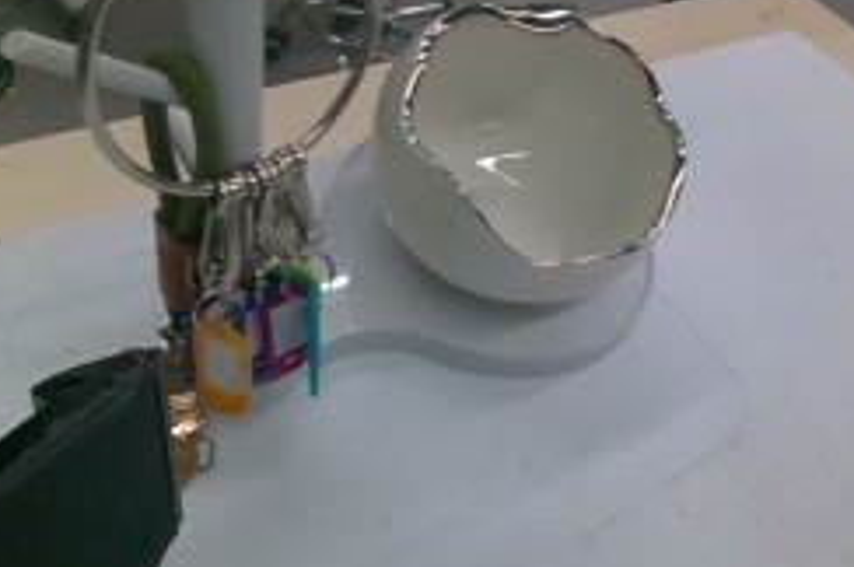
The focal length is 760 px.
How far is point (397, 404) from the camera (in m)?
0.326
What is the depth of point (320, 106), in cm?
45.6
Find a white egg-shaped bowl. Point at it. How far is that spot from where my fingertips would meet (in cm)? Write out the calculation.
Where the fingertips would meet: pixel (527, 389), depth ≈ 11.4 cm
White egg-shaped bowl: pixel (530, 152), depth ≈ 37.2 cm
Forward = object depth − fingertip depth = 37.2 − 11.4 = 25.8 cm
Right of the fingertips ≈ 2.4 cm
Down from the fingertips ≈ -9.9 cm
Total distance = √(forward² + right² + down²) = √(25.8² + 2.4² + (-9.9)²) = 27.7 cm
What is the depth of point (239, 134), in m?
0.218
